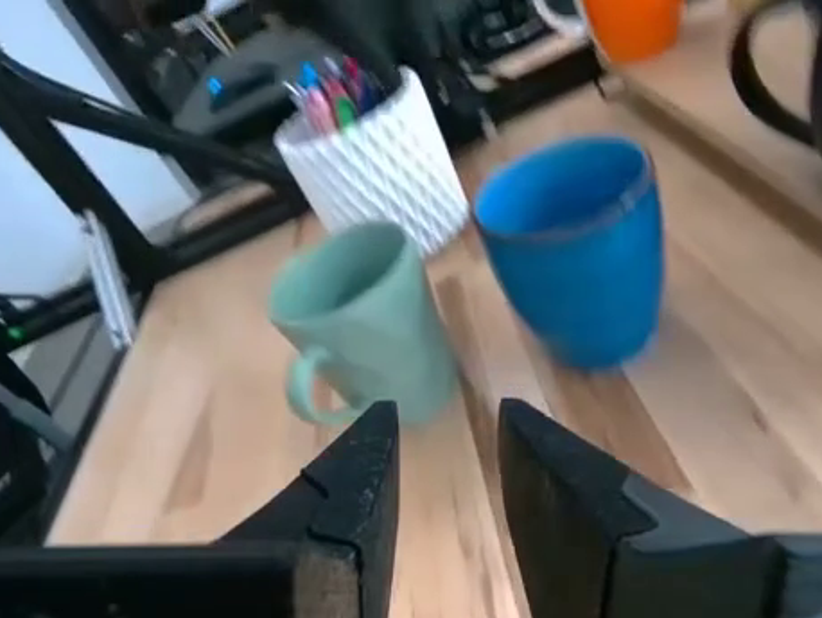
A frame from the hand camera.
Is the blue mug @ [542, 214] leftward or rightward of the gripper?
right
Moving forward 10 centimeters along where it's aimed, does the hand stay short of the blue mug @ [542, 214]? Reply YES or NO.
YES
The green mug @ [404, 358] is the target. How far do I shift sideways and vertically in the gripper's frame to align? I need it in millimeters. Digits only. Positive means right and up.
(-7, -71)
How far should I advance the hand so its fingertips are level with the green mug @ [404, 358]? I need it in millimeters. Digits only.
193
